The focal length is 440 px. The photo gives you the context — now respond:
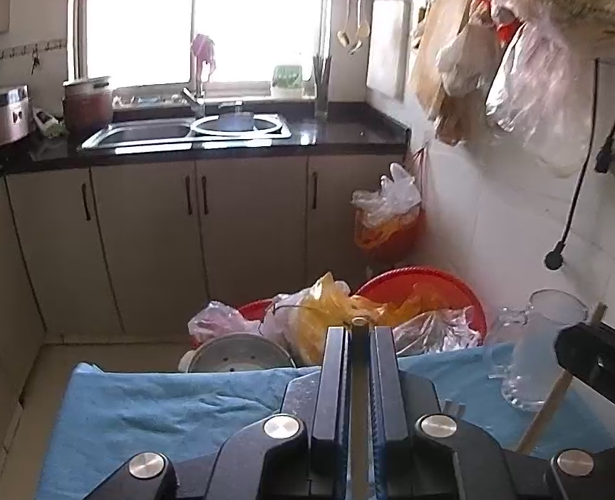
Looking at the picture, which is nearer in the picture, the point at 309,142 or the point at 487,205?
the point at 487,205

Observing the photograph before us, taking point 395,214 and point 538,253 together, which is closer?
point 538,253

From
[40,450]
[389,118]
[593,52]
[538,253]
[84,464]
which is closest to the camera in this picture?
[84,464]

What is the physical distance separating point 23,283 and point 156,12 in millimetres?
1269

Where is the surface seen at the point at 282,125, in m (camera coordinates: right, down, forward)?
(-0.099, -0.465, 1.598)

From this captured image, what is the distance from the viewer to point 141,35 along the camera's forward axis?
171.9cm

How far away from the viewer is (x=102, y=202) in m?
1.376

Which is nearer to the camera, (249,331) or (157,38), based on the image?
(249,331)

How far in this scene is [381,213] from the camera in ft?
4.224

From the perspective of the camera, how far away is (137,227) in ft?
4.719

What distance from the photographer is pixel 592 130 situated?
57.3cm

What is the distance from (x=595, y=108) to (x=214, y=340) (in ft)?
2.782

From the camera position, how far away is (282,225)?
150.9 cm

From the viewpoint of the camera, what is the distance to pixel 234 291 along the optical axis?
5.284ft

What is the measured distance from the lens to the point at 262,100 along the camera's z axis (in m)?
1.826

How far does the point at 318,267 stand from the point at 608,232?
112.3cm

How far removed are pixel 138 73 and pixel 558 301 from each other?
6.310 feet

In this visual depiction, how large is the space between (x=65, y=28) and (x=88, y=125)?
0.494 metres

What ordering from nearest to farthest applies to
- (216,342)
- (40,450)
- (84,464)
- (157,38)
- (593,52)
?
(84,464) → (593,52) → (216,342) → (40,450) → (157,38)

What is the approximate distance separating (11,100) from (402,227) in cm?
141.1

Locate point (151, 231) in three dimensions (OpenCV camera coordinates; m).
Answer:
(-0.542, -0.059, 1.451)

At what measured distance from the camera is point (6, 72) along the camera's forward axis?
60.81 inches

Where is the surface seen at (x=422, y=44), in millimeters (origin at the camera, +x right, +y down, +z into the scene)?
(305, -563, 1079)
